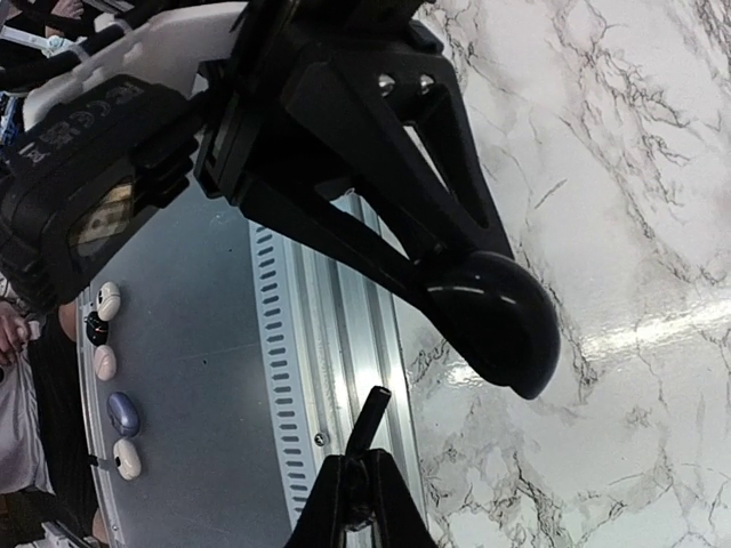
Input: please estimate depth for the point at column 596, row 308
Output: 204 millimetres.
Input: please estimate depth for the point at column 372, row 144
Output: 94 millimetres.
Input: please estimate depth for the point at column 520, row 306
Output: 84 millimetres.
